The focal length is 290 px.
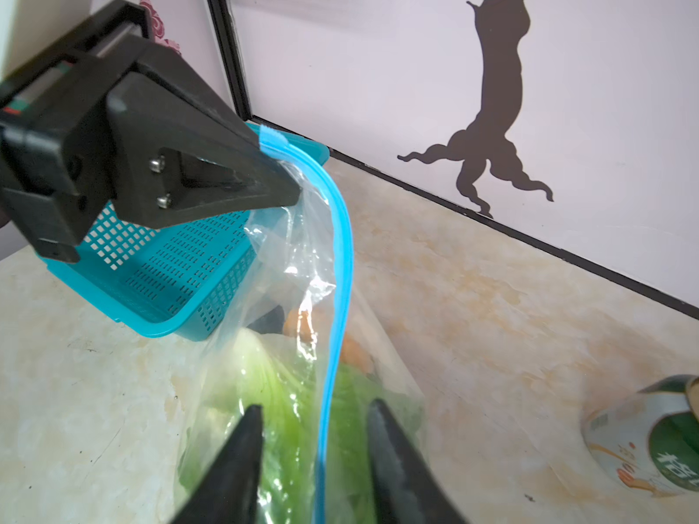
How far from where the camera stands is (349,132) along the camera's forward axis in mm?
611

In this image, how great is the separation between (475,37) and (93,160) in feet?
1.575

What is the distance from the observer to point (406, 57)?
46.8 centimetres

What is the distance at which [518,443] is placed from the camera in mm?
321

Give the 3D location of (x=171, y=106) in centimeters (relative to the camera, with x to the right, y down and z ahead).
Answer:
(-6.8, -5.6, 10.3)

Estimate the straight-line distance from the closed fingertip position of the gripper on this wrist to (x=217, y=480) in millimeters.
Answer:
36

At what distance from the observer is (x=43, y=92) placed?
0.260 feet

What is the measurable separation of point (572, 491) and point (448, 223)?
32.5cm

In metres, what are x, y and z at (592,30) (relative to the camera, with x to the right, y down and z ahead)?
(0.266, -0.241, 0.350)

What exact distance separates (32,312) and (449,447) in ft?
1.886

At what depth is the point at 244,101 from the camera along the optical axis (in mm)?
730

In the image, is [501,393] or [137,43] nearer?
[137,43]

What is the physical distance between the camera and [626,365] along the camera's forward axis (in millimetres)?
374

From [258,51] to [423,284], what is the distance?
592 mm

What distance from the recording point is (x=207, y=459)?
10.4cm

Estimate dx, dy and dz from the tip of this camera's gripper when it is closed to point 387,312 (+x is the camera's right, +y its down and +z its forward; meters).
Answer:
(0.060, 0.015, 0.307)

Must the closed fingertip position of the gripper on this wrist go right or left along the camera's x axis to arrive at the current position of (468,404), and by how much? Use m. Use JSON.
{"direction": "right", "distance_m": 0.137}

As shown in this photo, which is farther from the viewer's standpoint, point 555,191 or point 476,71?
point 555,191

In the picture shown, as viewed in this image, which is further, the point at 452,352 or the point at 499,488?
the point at 452,352

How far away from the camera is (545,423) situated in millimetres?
333

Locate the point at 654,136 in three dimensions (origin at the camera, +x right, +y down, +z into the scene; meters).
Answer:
(0.347, -0.136, 0.379)

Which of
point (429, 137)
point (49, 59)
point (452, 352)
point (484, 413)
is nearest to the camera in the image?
point (49, 59)

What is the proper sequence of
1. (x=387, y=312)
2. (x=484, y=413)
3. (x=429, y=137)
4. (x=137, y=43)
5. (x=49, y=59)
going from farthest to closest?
(x=429, y=137)
(x=387, y=312)
(x=484, y=413)
(x=137, y=43)
(x=49, y=59)

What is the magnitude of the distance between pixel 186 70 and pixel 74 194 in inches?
2.56

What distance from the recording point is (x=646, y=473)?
0.272m

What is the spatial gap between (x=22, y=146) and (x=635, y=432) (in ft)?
1.331

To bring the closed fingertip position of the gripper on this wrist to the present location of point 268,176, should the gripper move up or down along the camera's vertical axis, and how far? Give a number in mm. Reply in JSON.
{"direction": "up", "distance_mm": 83}
